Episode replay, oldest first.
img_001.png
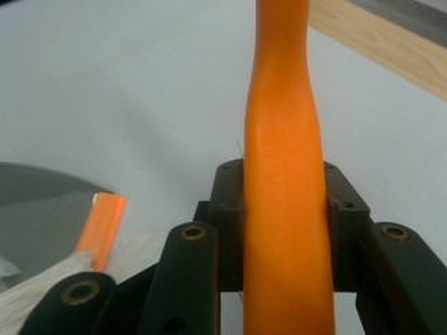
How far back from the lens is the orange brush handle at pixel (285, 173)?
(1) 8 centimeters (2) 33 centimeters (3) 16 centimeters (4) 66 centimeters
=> (1)
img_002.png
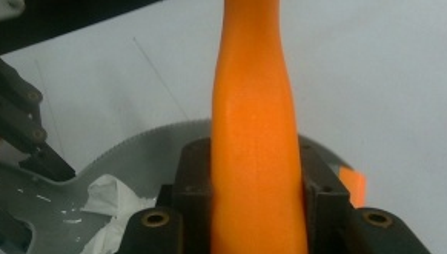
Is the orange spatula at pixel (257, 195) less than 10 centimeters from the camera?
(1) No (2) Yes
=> (2)
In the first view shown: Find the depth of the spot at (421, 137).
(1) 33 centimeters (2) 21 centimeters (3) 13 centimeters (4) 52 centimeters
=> (2)
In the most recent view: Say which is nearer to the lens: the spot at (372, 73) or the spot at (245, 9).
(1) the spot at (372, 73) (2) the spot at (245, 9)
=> (2)
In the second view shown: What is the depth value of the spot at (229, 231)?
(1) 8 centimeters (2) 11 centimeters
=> (1)
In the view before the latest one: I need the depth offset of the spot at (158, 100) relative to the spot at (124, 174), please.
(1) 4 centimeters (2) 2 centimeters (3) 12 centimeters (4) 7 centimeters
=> (1)
